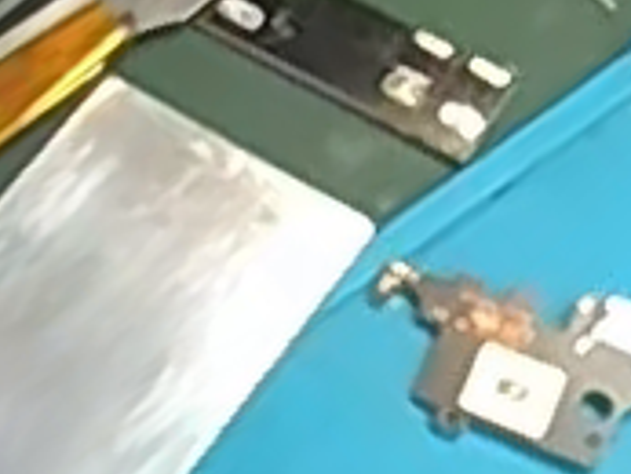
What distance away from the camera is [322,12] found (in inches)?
11.87

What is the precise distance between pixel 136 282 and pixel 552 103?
65mm

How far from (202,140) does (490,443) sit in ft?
0.19

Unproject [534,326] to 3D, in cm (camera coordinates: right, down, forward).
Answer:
(2.9, 1.2, 27.8)

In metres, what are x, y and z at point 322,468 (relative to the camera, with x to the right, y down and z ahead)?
(0.001, 0.030, 0.267)

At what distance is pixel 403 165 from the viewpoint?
0.951 ft

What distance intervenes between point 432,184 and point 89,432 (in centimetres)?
6.0

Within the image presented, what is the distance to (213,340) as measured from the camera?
273 millimetres

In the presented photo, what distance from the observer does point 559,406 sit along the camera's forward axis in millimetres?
272

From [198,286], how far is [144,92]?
3.3cm

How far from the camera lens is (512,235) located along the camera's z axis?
284 mm

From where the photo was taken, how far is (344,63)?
0.978 ft

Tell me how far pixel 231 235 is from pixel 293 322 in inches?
0.60

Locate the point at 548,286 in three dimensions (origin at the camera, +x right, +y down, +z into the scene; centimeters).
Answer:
(3.1, 0.6, 28.2)

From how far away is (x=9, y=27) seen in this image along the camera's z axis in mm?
294

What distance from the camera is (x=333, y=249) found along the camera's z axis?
281 millimetres

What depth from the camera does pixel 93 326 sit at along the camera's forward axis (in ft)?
0.90
